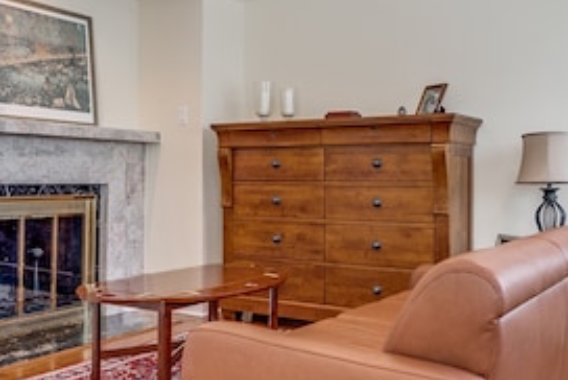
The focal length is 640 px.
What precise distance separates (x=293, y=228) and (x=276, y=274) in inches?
34.2

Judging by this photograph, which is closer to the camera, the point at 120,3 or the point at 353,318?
the point at 353,318

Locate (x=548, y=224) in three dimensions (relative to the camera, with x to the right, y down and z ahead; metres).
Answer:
(1.53, 0.20, 3.64)

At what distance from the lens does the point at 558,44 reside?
368 cm

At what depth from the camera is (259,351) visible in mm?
1768

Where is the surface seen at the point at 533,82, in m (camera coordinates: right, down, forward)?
(1.50, -0.65, 3.76)

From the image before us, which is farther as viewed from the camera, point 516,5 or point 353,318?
point 516,5

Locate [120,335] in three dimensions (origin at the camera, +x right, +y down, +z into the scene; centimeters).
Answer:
(-97, 87, 395)

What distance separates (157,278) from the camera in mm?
3145

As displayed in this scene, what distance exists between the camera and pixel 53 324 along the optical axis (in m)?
4.14

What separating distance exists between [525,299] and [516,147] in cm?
239

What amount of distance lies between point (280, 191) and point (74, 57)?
1.62 meters

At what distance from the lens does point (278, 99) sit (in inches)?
182

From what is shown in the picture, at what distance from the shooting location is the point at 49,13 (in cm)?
417

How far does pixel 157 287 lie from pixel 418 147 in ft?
5.45

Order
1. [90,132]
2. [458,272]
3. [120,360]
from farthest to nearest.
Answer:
[90,132]
[120,360]
[458,272]

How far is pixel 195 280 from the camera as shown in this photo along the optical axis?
3.05m

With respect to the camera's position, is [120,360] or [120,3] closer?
[120,360]

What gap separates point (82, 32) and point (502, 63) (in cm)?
274

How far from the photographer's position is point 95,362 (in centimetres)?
292

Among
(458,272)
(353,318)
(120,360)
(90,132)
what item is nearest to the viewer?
(458,272)

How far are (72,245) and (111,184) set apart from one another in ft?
1.58

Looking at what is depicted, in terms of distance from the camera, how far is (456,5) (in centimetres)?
401
